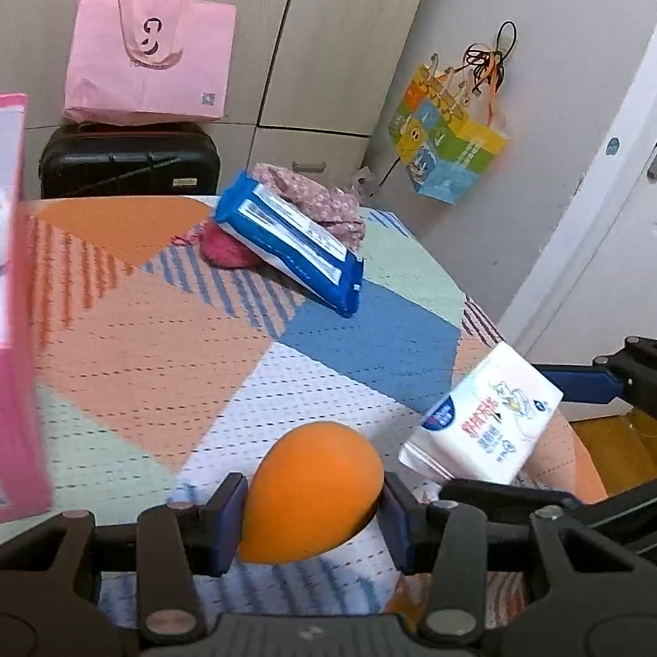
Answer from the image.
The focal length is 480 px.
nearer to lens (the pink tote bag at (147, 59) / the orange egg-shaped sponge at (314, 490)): the orange egg-shaped sponge
